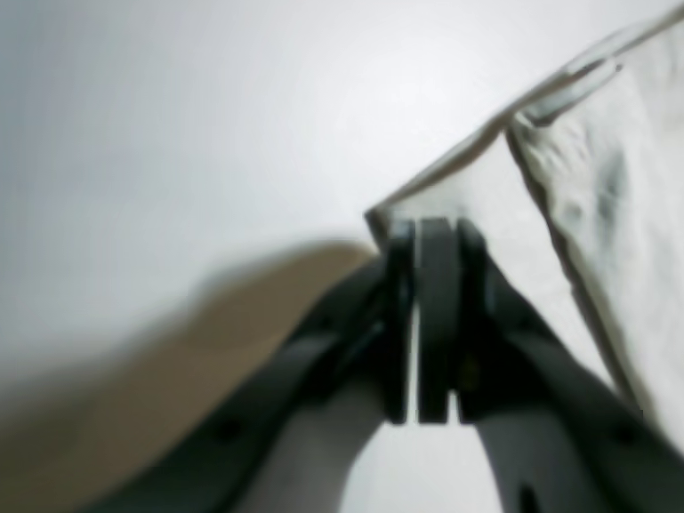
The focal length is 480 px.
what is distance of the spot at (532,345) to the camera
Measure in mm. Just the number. 75
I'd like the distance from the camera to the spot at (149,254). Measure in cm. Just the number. 12.9
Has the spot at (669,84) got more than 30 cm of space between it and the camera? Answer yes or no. No
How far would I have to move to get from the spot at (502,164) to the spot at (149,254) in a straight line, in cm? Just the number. 10.9
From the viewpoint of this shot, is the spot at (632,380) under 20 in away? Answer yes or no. Yes
